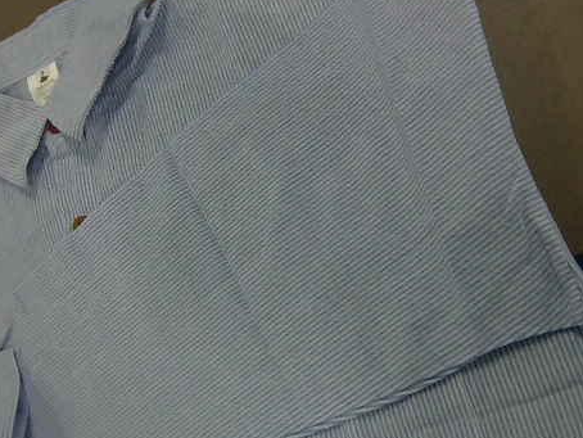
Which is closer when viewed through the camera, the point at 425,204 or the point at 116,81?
the point at 425,204

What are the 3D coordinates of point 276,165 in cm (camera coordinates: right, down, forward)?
(-0.8, -3.0, 32.8)

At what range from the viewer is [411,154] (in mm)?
295

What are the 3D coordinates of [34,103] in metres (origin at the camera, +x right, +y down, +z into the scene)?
(-0.172, -0.077, 0.408)

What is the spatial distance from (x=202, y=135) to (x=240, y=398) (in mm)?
150

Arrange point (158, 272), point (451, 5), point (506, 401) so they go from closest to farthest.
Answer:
1. point (506, 401)
2. point (451, 5)
3. point (158, 272)

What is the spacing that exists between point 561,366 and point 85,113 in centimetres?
29.6

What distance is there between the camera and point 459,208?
11.04 inches

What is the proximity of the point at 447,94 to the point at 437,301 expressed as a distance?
0.331 ft

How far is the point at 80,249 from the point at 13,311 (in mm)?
62

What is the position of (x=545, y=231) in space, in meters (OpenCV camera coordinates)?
(0.115, 0.006, 0.265)

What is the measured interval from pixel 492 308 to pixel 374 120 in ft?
0.372

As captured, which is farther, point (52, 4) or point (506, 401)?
point (52, 4)

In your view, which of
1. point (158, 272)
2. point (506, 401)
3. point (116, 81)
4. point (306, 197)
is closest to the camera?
point (506, 401)

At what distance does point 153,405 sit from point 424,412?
149mm

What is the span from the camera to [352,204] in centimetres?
30.9

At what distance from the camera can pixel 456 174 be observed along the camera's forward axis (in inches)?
11.15

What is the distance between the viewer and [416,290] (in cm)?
28.9

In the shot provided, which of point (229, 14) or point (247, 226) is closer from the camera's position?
point (247, 226)

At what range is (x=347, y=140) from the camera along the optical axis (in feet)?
1.038

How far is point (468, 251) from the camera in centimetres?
27.7

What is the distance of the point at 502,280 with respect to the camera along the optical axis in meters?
0.269

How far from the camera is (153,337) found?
340 millimetres
